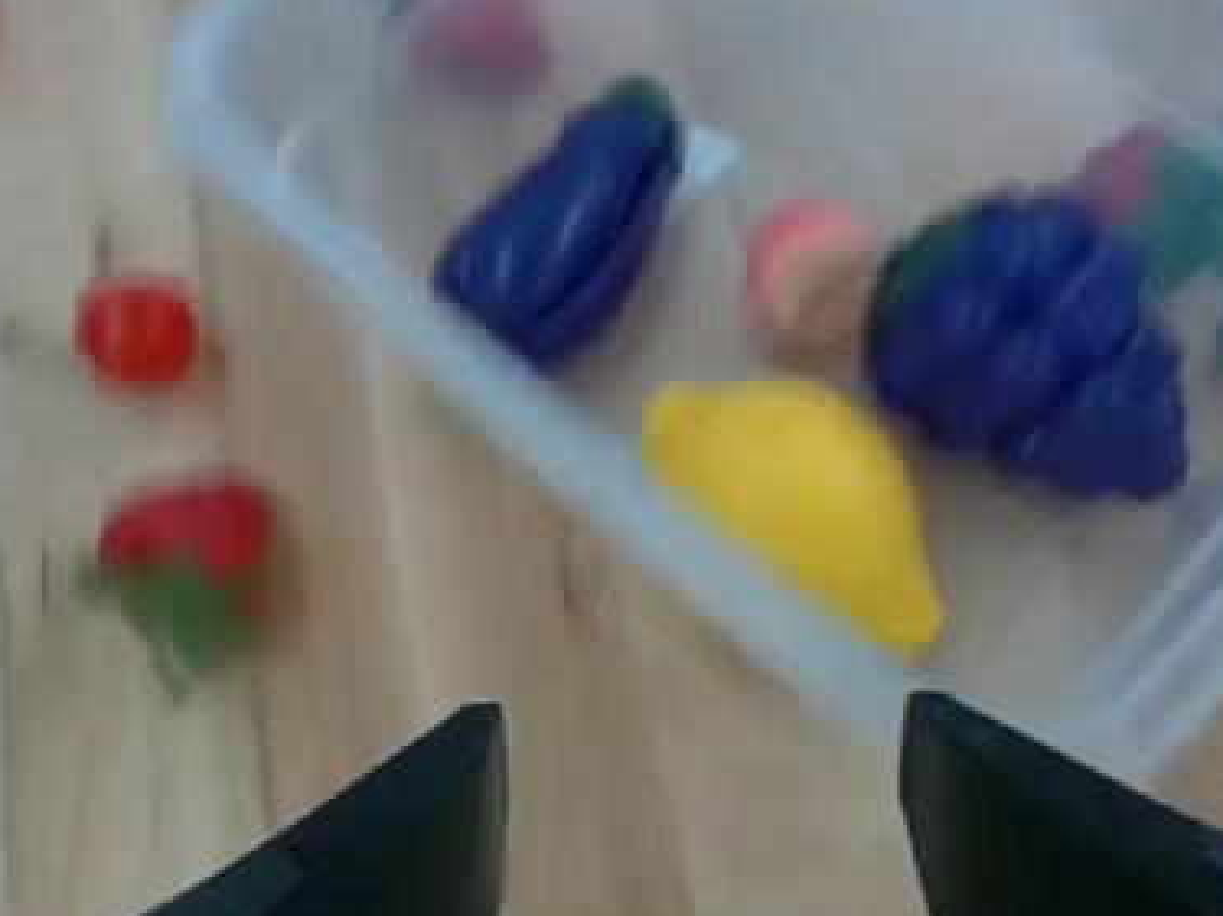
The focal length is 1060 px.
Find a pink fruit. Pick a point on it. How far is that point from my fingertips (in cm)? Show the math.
Where the fingertips would meet: pixel (698, 747), depth ≈ 11.0 cm
Pink fruit: pixel (477, 47), depth ≈ 26.2 cm
Ahead = object depth - fingertip depth = 26.2 - 11.0 = 15.2 cm
Right of the fingertips ≈ -4.1 cm
Down from the fingertips ≈ -14.7 cm
Total distance = sqrt(ahead^2 + right^2 + down^2) = sqrt(15.2^2 + (-4.1)^2 + (-14.7)^2) = 21.5 cm
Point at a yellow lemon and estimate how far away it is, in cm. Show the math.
Pixel: (774, 454)
Opposite edges: (675, 385), (928, 569)
Size in pixels = sqrt((928 - 675)^2 + (569 - 385)^2) = 313 px
True size ≈ 5.4 cm
Distance from the camera = focal length * true size / size in pixels = 1060 * 5.4 / 313 = 18.3 cm
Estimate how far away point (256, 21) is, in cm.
16.0
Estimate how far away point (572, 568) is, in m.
0.217
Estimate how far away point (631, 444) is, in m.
0.223
